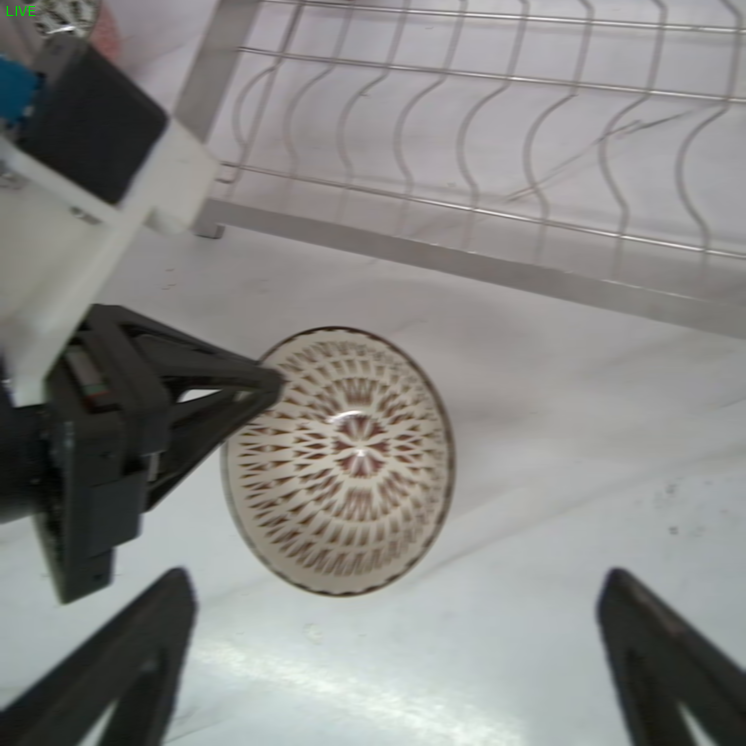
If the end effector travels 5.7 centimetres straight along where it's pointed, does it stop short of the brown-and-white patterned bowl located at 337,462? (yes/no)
yes
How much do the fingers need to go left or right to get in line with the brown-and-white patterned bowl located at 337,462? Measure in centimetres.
2.7 centimetres to the left
